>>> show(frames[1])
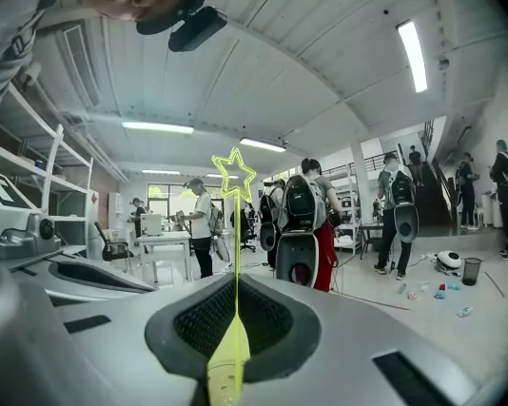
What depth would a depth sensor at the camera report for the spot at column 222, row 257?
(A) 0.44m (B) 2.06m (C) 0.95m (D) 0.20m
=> B
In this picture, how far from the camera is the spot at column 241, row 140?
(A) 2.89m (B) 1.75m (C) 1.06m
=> A
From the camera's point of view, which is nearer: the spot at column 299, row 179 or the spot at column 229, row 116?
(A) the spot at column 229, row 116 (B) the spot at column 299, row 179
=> B
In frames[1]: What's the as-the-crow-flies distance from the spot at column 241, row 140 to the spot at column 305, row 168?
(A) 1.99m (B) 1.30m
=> A
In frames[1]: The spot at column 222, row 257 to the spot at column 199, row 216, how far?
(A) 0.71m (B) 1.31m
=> A
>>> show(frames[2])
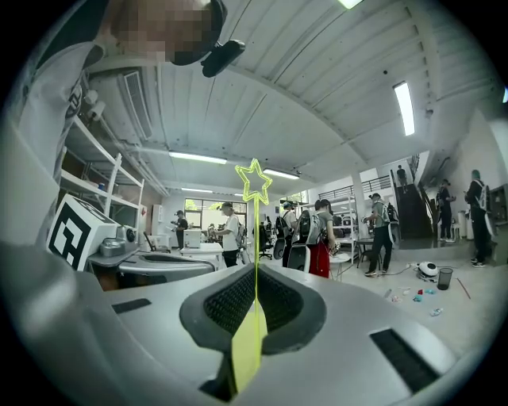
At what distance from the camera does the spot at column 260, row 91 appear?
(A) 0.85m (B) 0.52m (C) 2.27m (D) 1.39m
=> D
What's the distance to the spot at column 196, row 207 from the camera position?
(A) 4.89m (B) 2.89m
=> A
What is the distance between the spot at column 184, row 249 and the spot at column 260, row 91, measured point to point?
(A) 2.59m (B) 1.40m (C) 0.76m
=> A
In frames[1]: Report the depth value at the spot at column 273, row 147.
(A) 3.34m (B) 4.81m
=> A
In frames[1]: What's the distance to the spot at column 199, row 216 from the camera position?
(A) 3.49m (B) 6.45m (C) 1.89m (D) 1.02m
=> C
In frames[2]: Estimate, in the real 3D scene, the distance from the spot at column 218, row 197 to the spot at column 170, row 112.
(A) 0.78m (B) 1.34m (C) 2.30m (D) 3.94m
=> D
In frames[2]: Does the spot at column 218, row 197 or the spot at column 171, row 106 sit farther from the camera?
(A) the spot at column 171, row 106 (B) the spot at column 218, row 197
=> B
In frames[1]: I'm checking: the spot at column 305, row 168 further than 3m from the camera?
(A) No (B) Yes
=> A
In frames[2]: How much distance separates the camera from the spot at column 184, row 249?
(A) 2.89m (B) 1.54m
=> B
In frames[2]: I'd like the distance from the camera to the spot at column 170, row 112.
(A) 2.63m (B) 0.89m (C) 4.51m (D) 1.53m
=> D
